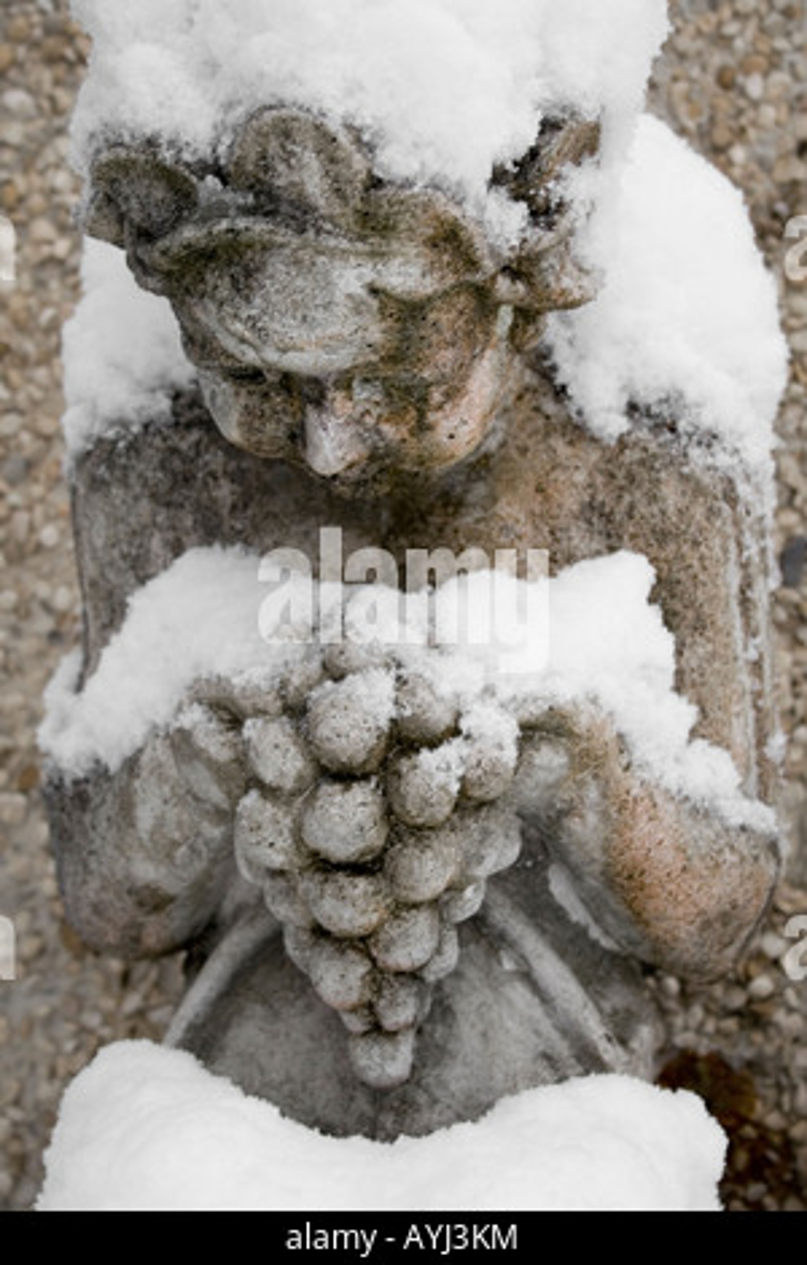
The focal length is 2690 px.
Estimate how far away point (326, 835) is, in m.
1.00
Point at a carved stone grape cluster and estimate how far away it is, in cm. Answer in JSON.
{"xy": [364, 830], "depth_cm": 100.0}
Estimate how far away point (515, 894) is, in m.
1.17
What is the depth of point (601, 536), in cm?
113.0
